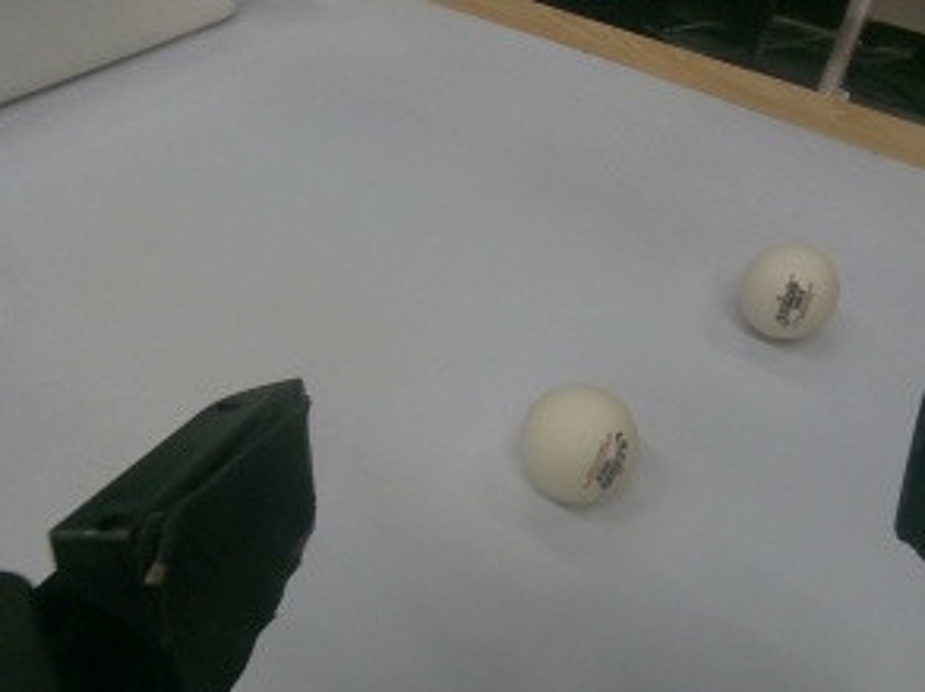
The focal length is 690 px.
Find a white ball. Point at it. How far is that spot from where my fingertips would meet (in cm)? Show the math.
Where the fingertips would meet: pixel (589, 431), depth ≈ 11.2 cm
White ball: pixel (579, 434), depth ≈ 21.8 cm
Forward = object depth − fingertip depth = 21.8 − 11.2 = 10.6 cm
Right of the fingertips ≈ 0.5 cm
Down from the fingertips ≈ 0.9 cm
Distance = √(forward² + right² + down²) = √(10.6² + 0.5² + 0.9²) = 10.6 cm
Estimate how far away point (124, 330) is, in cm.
28.2
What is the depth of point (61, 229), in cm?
32.0
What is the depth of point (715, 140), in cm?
40.5
